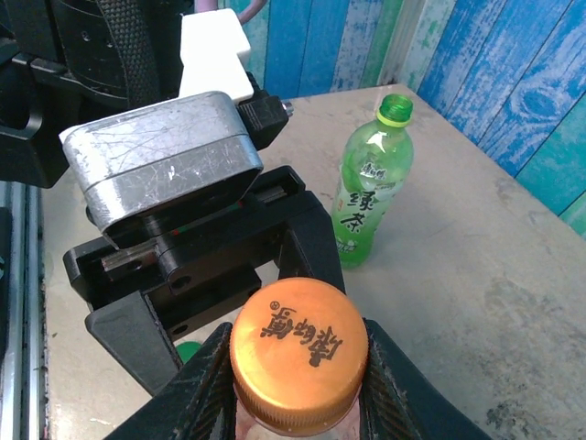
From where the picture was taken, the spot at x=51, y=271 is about 40.2cm away.
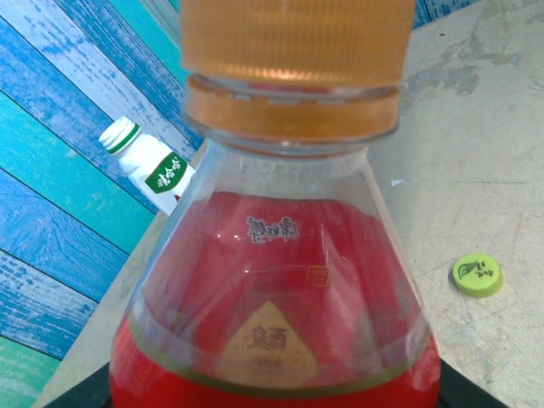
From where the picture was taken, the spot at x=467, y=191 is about 28.8cm away.
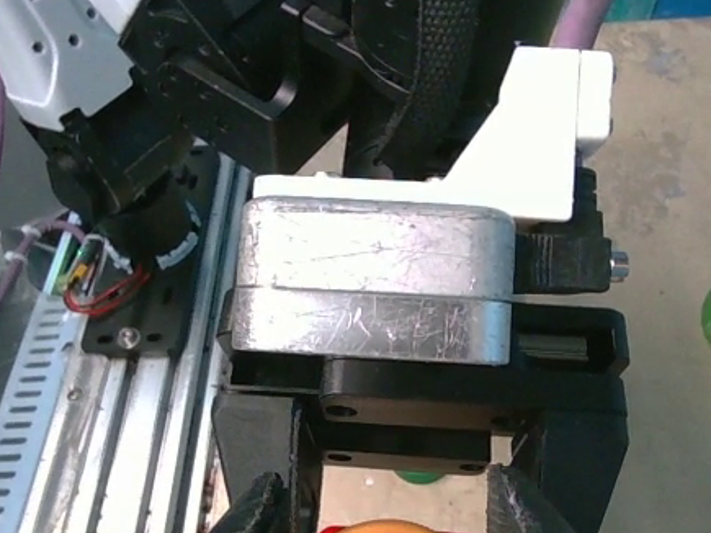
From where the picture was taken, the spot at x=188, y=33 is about 20.7cm away.
